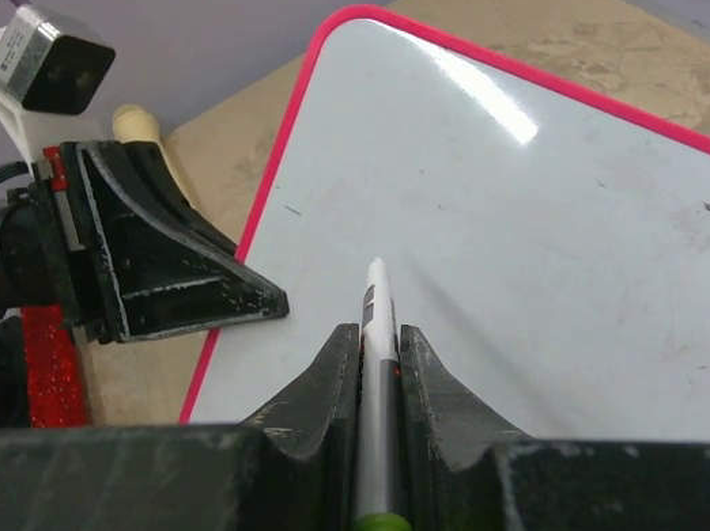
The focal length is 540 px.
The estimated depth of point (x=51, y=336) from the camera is 0.489 m.
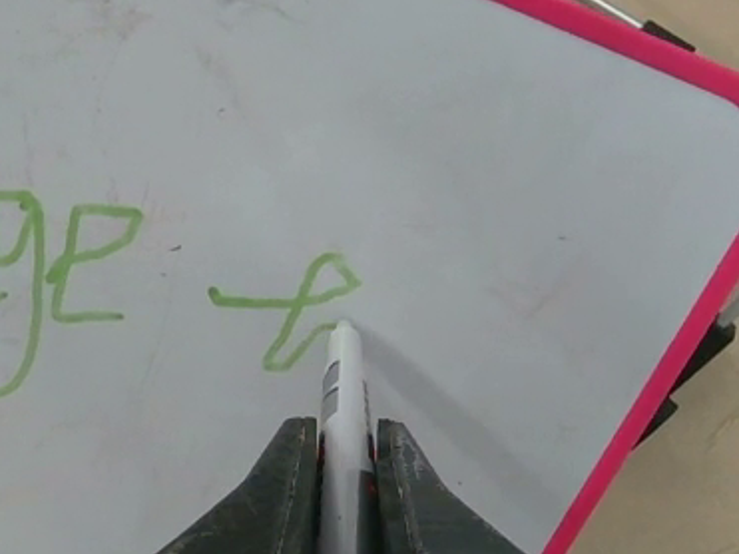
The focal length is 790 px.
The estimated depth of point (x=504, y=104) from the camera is 0.180 m.
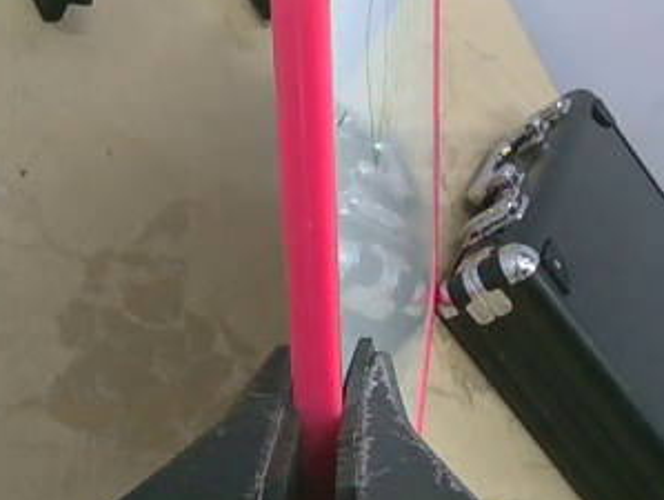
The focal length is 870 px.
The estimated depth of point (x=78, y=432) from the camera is 0.274 m.
